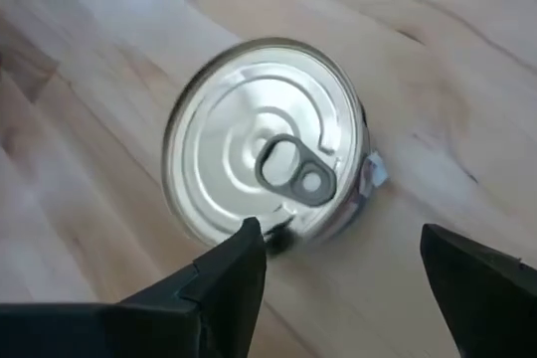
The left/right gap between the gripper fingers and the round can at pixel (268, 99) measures 2.9 cm left.
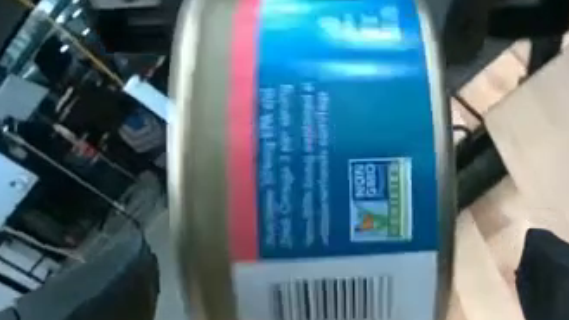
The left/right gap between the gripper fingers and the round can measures 0.6 cm left.
